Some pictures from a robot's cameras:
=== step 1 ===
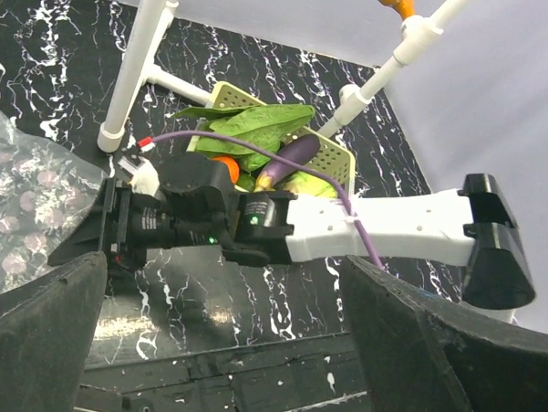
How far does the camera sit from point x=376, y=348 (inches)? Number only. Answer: 4.6
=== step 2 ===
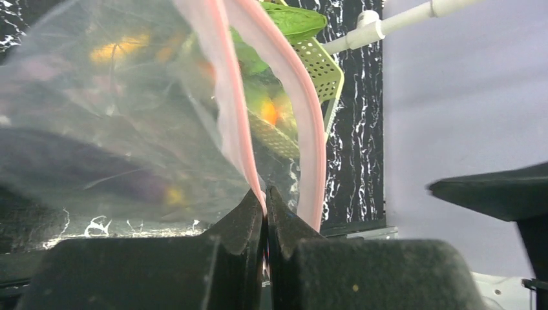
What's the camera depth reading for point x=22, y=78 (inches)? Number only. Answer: 12.1
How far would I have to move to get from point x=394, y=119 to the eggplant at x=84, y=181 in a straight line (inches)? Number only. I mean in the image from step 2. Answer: 32.8
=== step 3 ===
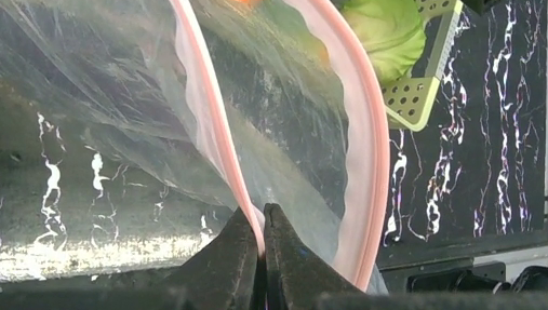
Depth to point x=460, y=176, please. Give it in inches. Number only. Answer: 24.9
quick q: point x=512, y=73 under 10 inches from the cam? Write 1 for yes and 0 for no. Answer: 0
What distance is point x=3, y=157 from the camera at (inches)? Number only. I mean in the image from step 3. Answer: 13.4
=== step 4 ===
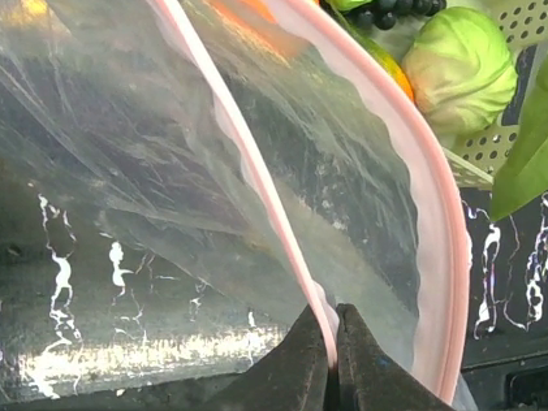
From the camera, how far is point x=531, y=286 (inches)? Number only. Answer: 22.0
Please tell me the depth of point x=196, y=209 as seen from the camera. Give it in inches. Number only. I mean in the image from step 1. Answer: 15.9
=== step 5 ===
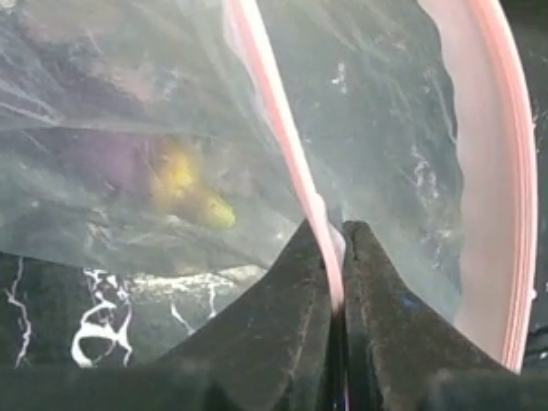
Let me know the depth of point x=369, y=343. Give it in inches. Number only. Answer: 3.5
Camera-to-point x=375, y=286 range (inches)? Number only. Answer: 4.2
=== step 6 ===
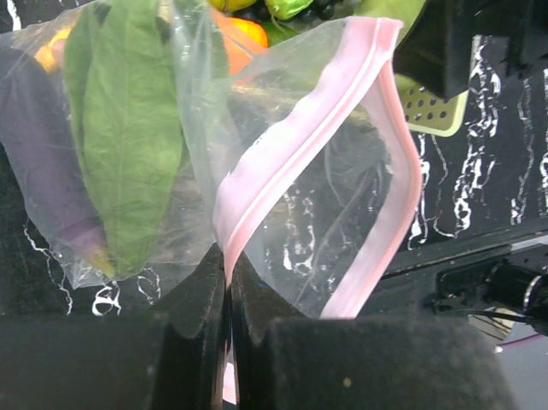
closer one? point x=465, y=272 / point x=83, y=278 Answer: point x=83, y=278
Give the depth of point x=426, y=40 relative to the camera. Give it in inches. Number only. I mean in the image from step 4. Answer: 17.3
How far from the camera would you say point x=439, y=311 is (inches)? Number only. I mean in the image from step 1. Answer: 3.7
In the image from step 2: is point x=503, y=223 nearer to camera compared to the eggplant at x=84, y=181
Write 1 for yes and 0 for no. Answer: 0
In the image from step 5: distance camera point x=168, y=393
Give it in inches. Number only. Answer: 1.5
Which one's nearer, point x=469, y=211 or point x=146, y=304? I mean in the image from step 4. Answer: point x=146, y=304
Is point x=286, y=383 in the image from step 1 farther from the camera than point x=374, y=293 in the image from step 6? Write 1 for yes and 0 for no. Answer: 1
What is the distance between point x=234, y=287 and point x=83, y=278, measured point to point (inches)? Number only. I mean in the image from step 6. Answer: 11.5
